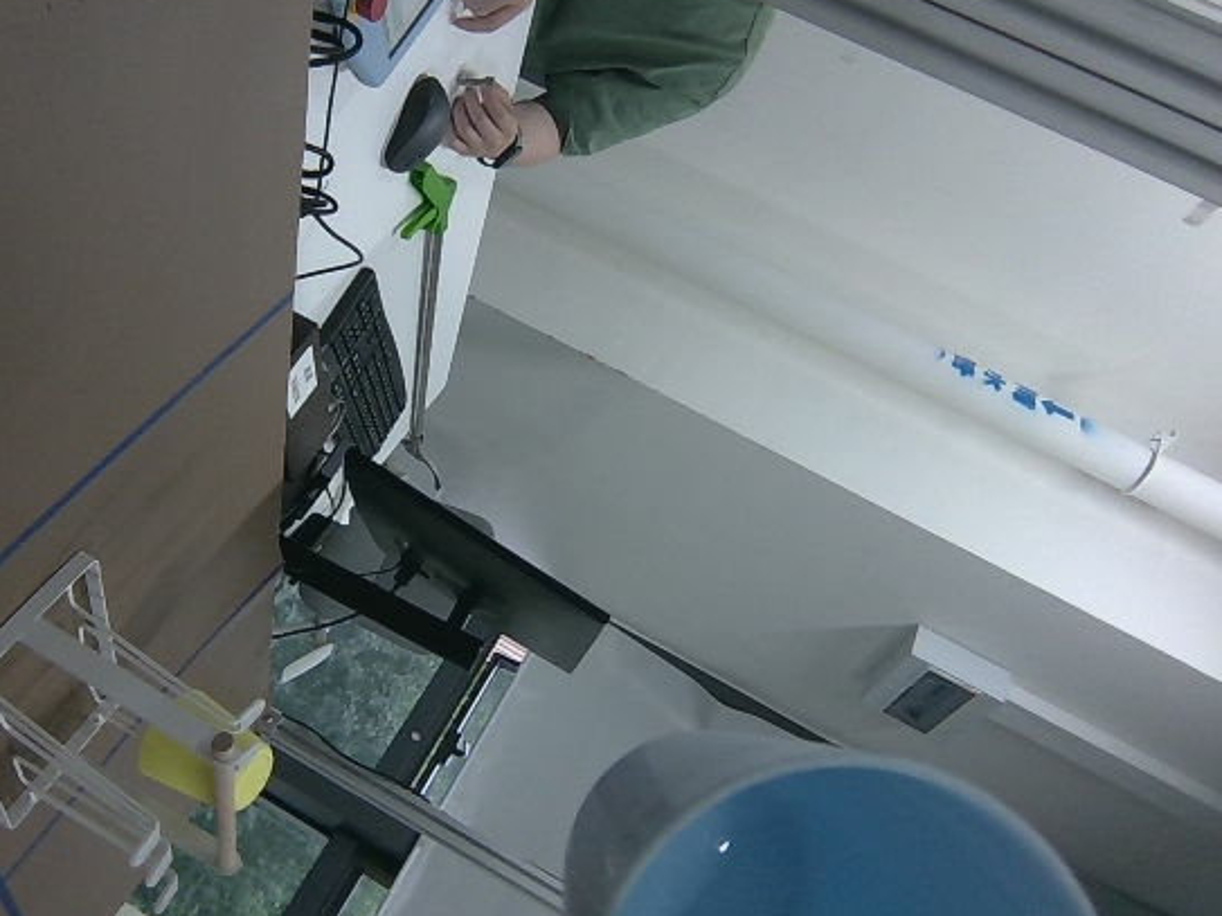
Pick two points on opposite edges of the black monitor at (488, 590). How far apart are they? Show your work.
True size ≈ 31.1 cm
Opposite edges: (356, 502), (583, 653)
Size in pixels = √((583 − 356)² + (653 − 502)²) = 273 px
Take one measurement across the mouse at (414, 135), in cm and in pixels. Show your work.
True size ≈ 10.2 cm
Opposite edges: (397, 172), (440, 85)
Size in pixels = √((440 − 397)² + (172 − 85)²) = 97 px
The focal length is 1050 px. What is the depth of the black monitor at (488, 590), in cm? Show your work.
Depth = focal length × true size / size in pixels = 1050 × 31.1 / 273 = 119.6 cm
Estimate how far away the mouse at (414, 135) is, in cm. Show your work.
Depth = focal length × true size / size in pixels = 1050 × 10.2 / 97 = 110.4 cm
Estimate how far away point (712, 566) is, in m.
2.74
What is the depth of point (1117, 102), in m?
0.46
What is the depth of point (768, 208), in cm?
276.5
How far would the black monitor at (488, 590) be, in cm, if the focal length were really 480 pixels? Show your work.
Depth = focal length × true size / size in pixels = 480 × 31.1 / 273 = 54.7 cm
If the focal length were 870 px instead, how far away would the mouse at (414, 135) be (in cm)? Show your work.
Depth = focal length × true size / size in pixels = 870 × 10.2 / 97 = 91.5 cm
